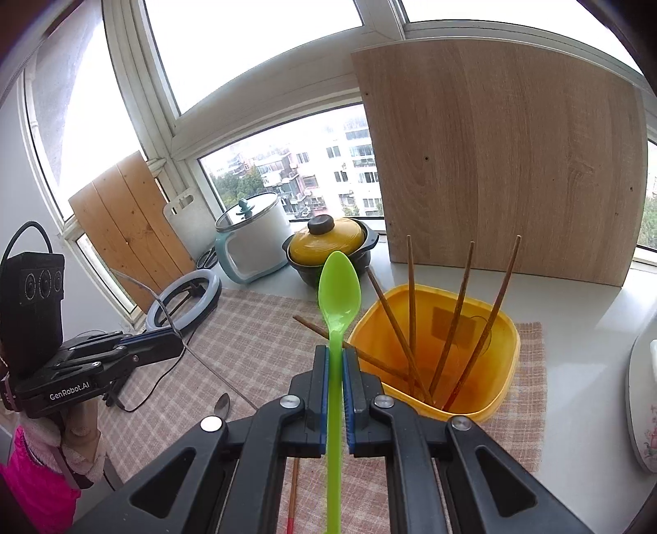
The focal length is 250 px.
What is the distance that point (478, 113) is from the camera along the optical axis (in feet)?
0.86

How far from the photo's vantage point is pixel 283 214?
57.1 cm

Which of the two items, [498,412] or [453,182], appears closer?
[498,412]

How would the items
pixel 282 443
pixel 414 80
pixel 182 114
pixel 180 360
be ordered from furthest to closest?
pixel 182 114
pixel 180 360
pixel 414 80
pixel 282 443

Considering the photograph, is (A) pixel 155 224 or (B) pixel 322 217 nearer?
(B) pixel 322 217

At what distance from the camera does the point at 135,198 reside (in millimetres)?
537

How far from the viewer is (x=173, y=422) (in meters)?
0.34

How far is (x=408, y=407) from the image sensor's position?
0.08 meters

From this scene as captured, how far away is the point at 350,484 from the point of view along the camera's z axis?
0.749ft

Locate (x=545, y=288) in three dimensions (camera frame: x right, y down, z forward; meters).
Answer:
(0.388, 0.005, 0.335)

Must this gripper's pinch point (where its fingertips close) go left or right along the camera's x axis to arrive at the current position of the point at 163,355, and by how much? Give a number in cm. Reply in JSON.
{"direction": "left", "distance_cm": 12.3}

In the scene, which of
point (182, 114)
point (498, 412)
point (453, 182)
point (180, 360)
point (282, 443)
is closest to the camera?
point (282, 443)

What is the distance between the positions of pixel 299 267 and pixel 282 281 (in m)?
0.12

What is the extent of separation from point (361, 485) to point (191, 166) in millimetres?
903

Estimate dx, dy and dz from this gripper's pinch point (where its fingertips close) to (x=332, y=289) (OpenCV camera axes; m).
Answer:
(0.000, -0.035, 0.005)

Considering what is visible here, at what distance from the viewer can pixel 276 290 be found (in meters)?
0.55

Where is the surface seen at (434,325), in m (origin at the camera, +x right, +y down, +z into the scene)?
(0.115, 0.044, 0.261)

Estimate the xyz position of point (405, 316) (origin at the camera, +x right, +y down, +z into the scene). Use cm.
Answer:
(8.0, 3.3, 26.4)

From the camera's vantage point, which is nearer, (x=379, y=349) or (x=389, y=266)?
(x=379, y=349)

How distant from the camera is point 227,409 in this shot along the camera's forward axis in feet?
1.13

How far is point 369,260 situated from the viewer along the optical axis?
0.49 meters

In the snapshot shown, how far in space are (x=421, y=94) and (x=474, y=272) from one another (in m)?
0.33

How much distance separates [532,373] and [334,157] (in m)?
0.58

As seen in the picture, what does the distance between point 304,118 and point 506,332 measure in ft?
1.85

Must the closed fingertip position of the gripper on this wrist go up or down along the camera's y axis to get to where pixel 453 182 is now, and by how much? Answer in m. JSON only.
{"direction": "up", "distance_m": 0.205}

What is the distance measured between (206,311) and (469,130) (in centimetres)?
63.7

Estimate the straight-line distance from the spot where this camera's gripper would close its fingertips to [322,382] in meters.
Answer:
0.04
